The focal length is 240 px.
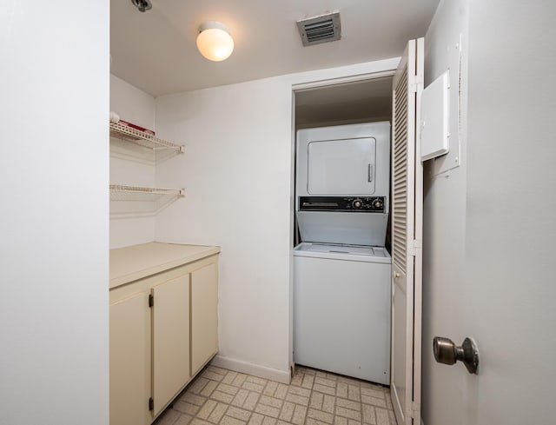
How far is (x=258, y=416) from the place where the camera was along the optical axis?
1.60 metres

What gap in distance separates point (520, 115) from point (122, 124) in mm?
2144

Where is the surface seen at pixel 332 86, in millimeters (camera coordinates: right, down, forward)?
(440, -1020, 1921)

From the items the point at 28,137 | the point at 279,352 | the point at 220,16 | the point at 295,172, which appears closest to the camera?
the point at 28,137

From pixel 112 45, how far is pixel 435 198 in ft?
7.31

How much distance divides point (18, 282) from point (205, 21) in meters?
1.51

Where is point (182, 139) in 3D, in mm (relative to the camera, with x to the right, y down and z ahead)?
(-910, -692, 2250)

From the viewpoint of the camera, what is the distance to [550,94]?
14.3 inches

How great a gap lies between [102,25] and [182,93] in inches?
65.6

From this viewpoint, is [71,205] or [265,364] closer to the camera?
[71,205]

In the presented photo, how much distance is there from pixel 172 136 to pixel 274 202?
4.02 feet

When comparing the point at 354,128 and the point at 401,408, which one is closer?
the point at 401,408

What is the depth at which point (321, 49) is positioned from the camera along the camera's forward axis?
63.3 inches

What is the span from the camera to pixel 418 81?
1.27 meters

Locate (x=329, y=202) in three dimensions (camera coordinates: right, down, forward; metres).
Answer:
(0.48, -0.10, 2.21)

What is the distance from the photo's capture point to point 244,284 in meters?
2.06

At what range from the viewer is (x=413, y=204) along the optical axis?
130 centimetres

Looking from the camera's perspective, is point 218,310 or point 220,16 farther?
point 218,310

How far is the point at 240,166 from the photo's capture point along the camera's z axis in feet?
6.77

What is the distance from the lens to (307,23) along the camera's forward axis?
1.36 m

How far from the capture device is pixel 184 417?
5.21 ft

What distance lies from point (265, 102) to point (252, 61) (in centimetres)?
32

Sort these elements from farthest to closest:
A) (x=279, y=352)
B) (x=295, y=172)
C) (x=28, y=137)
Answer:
(x=295, y=172)
(x=279, y=352)
(x=28, y=137)
